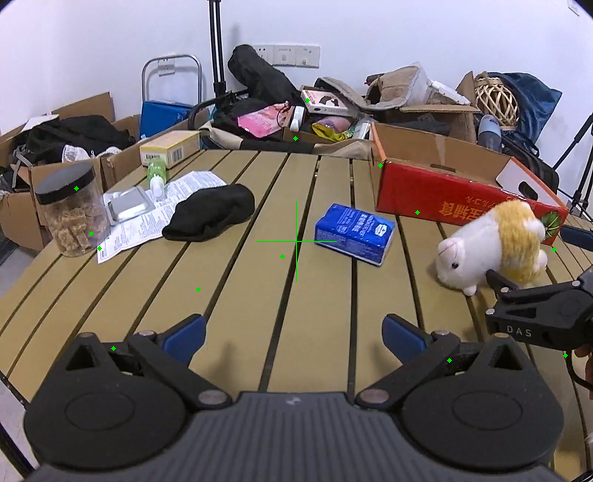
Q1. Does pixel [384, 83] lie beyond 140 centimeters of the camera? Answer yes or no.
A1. No.

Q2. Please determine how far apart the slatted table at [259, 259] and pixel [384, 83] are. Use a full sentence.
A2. The distance separating the slatted table at [259, 259] and pixel [384, 83] is roughly 66.0 centimeters.

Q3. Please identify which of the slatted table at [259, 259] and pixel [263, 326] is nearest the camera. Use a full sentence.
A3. Looking at the slatted table at [259, 259] and pixel [263, 326], what sits nearer the lens is pixel [263, 326].

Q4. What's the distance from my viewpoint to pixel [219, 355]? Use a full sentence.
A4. In camera coordinates, pixel [219, 355] has a depth of 19.0 centimeters.

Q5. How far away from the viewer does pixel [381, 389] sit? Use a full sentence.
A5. Seen from the camera, pixel [381, 389] lies at a depth of 6.3 centimeters.

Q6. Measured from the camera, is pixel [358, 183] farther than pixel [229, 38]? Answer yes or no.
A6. No.

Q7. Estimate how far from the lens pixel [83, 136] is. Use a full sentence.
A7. From the lens, pixel [83, 136] is about 72.2 centimeters away.

